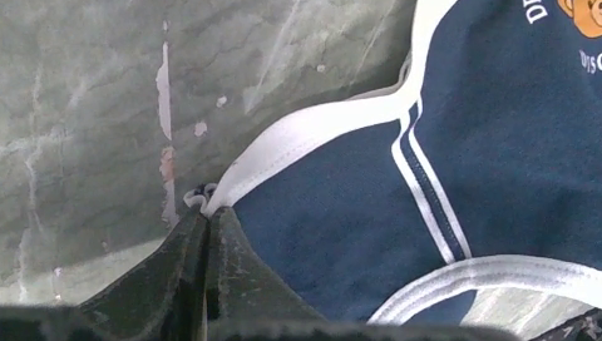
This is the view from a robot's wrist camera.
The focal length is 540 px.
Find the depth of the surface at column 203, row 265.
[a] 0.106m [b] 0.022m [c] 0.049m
[a] 0.106m
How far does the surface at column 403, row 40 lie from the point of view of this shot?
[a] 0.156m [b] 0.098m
[a] 0.156m
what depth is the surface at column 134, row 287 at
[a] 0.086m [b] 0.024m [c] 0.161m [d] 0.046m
[a] 0.086m
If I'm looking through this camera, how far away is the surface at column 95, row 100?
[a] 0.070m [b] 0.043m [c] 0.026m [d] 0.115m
[d] 0.115m
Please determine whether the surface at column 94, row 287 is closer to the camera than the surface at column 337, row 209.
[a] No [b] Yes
[b] Yes
